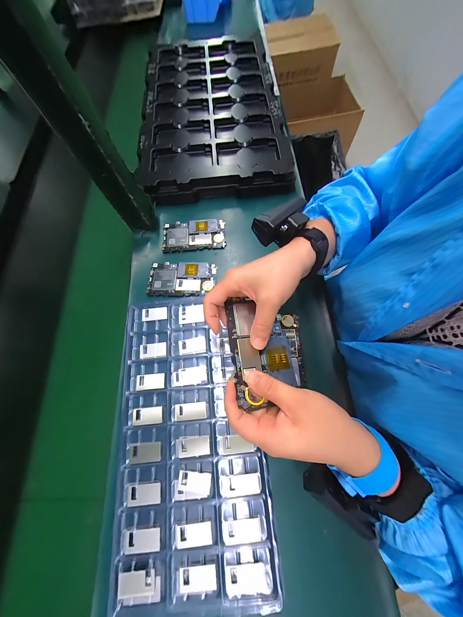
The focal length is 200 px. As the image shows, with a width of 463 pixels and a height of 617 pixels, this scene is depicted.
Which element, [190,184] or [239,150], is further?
[239,150]

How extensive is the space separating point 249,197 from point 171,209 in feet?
0.56

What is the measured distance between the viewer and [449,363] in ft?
0.50

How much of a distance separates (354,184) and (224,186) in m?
0.25

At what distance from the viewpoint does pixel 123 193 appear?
315mm

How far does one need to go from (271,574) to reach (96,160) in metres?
0.57

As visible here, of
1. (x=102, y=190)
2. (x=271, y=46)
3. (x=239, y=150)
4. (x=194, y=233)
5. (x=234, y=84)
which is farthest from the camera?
(x=271, y=46)

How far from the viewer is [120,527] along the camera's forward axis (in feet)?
0.84

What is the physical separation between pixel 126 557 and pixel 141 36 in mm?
1115

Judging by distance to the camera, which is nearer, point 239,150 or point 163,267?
point 163,267

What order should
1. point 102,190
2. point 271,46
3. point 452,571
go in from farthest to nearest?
point 271,46 → point 102,190 → point 452,571

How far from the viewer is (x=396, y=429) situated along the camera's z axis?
7.49 inches

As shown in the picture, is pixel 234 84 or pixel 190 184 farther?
pixel 234 84

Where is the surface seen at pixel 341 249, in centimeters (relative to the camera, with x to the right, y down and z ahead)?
(13.3, -7.1, 24.0)

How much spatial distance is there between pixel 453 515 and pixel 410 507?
0.096ft

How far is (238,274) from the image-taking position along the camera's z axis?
21.1 centimetres

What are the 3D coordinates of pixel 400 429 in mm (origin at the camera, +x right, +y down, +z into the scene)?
(158, 113, 187)

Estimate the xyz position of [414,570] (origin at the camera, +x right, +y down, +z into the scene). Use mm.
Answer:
(155, 221, 169)

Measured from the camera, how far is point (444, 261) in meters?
0.16

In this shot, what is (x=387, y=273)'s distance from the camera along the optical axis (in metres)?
0.20

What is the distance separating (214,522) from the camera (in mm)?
256

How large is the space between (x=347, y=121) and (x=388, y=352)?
1225mm

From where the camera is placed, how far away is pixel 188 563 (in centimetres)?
24.3
